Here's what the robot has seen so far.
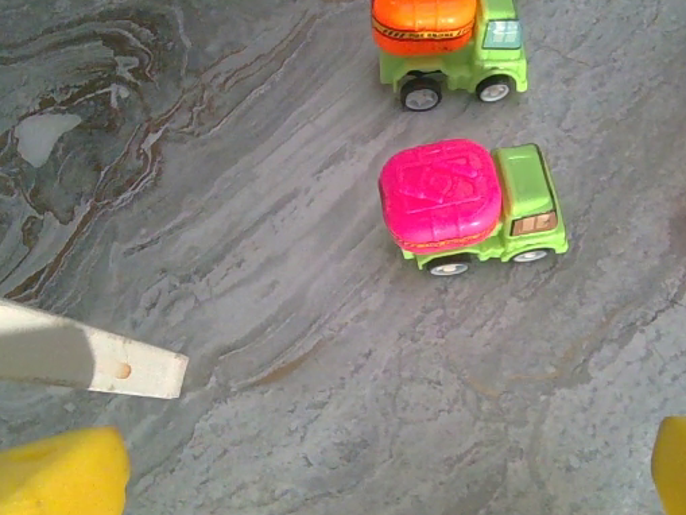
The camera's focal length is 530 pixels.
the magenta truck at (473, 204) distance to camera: 12.4 cm
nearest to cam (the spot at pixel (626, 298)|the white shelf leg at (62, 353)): the white shelf leg at (62, 353)
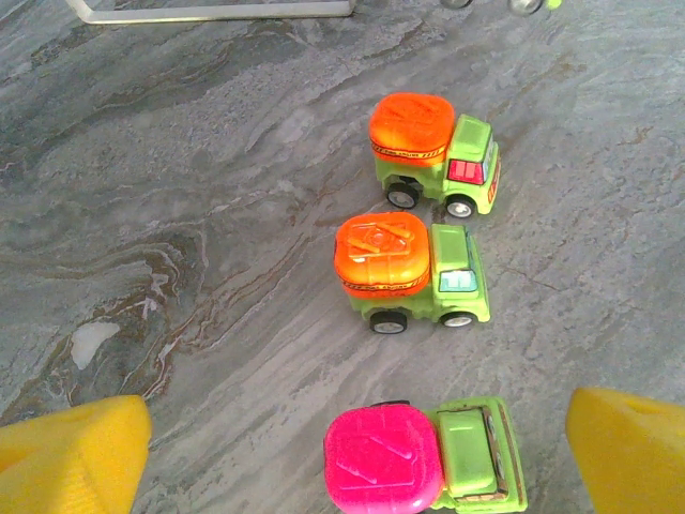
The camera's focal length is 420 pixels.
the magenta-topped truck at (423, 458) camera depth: 9.9 cm
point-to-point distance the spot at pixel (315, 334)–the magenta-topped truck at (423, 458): 6.6 cm
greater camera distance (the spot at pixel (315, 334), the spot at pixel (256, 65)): the spot at pixel (256, 65)
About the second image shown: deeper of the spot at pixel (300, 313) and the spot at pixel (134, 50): the spot at pixel (134, 50)
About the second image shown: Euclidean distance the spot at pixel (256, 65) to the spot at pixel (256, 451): 20.1 cm
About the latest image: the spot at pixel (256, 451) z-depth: 14.0 cm
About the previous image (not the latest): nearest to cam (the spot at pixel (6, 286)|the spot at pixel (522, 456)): the spot at pixel (522, 456)
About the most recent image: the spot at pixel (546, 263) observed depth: 15.0 cm
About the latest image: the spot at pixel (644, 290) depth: 13.9 cm
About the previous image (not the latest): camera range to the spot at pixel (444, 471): 13.7 cm
